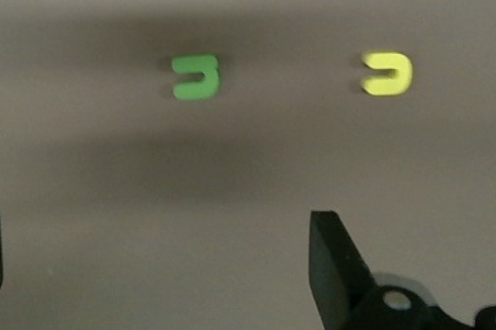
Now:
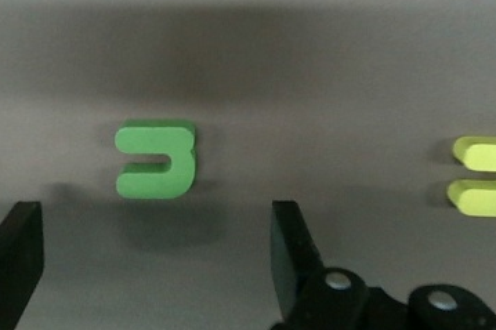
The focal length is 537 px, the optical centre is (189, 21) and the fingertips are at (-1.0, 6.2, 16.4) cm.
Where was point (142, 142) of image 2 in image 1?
[187, 65]
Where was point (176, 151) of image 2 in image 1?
[207, 69]
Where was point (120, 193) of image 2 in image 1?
[176, 97]
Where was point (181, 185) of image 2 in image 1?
[212, 90]
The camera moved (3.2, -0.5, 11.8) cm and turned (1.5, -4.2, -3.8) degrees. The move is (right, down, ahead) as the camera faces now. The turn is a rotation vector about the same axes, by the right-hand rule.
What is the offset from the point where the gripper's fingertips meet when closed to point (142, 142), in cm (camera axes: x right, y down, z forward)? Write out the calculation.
Same point in image 1: (187, 65)
Lens distortion: small
Corrected for the turn = (187, 65) rotated by (-1.5, 4.2, 3.8) degrees = (223, 80)
Disparity in x = 223 - 142 = 81 px
Pixels from centre = 223 - 189 = 34 px
Depth = (focal length * move right - pixels from centre * move ahead) / disparity = (537 * 3.2 - 34 * 11.8) / 81 = (1718.4 - 401.2) / 81 = 1317.2 / 81 = 16.3 cm
Right of the camera = (x - centre x) * depth / focal length = (142 - 189) * 16.3 / 537 = -1.4 cm
Down from the camera = (y - centre y) * depth / focal length = (142 - 21) * 16.3 / 537 = 3.7 cm
Offset = (right, down, depth) - fingertips = (-1.4, 3.7, 16.3) - (-1.0, 6.2, 16.4) = (-0.4, -2.5, -0.1) cm
Between the fingers? no
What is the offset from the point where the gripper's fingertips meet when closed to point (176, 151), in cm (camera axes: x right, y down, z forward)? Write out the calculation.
Same point in image 1: (207, 69)
Lens distortion: small
Corrected for the turn = (207, 69) rotated by (-1.5, 4.2, 3.8) degrees = (243, 86)
Disparity in x = 243 - 176 = 67 px
Pixels from centre = 243 - 189 = 54 px
Depth = (focal length * move right - pixels from centre * move ahead) / disparity = (537 * 3.2 - 54 * 11.8) / 67 = (1718.4 - 637.2) / 67 = 1081.2 / 67 = 16.1 cm
Right of the camera = (x - centre x) * depth / focal length = (176 - 189) * 16.1 / 537 = -0.4 cm
Down from the camera = (y - centre y) * depth / focal length = (151 - 21) * 16.1 / 537 = 3.9 cm
Offset = (right, down, depth) - fingertips = (-0.4, 3.9, 16.1) - (-1.0, 6.2, 16.4) = (0.6, -2.3, -0.3) cm
Between the fingers? no
